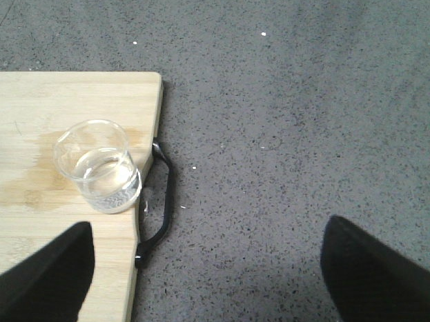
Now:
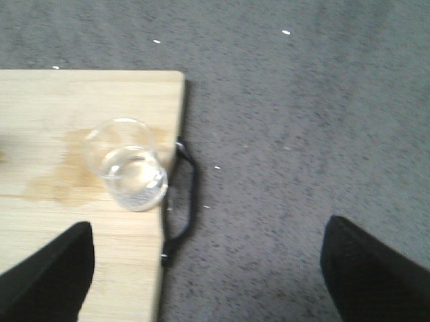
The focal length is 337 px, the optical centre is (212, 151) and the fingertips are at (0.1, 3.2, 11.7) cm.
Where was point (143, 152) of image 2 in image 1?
[117, 153]
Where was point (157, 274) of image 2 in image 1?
[130, 276]
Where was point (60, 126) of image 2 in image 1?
[33, 129]
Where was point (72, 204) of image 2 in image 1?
[45, 208]
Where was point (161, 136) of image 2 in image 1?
[137, 138]
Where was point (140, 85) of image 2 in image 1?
[116, 87]
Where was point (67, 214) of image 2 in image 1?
[39, 218]
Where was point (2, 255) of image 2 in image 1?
out of view
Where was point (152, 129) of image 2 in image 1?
[126, 130]
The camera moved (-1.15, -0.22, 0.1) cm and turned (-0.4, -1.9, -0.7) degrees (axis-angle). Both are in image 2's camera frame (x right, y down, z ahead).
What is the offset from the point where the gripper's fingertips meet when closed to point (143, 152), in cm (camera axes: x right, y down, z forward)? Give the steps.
Same point in image 1: (117, 153)
Lens distortion: small
Without the rotation = (117, 153) rotated by (0.4, 1.9, 0.7) degrees = (129, 150)
Disparity in x = 129 − 143 = -14 px
Pixels from centre = 129 − 212 = -83 px
Depth = (focal length × move right − pixels from centre × move ahead) / disparity = (337 × (-1.15) − (-83) × 0.1) / (-14) = (-387.55 − (-8.3)) / (-14) = -379.25 / (-14) = 27.1 cm
Right of the camera = (x − centre x) × depth / focal length = (143 − 212) × 27.1 / 337 = -5.5 cm
Down from the camera = (y − centre y) × depth / focal length = (152 − 151) × 27.1 / 337 = 0.1 cm
Offset = (right, down, depth) − fingertips = (-5.5, 0.1, 27.1) − (0.1, 3.2, 11.7) = (-5.6, -3.1, 15.4) cm
Between the fingers? no
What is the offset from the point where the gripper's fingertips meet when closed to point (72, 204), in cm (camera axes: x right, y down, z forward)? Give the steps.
Same point in image 1: (45, 208)
Lens distortion: small
Without the rotation = (45, 208) rotated by (0.4, 1.9, 0.7) degrees = (58, 203)
Disparity in x = 58 − 72 = -14 px
Pixels from centre = 58 − 212 = -154 px
Depth = (focal length × move right − pixels from centre × move ahead) / disparity = (337 × (-1.15) − (-154) × 0.1) / (-14) = (-387.55 − (-15.4)) / (-14) = -372.15 / (-14) = 26.6 cm
Right of the camera ≈ -10.9 cm
Down from the camera ≈ 4.1 cm
Offset = (right, down, depth) − fingertips = (-10.9, 4.1, 26.6) − (0.1, 3.2, 11.7) = (-11.0, 0.9, 14.9) cm
Between the fingers? no
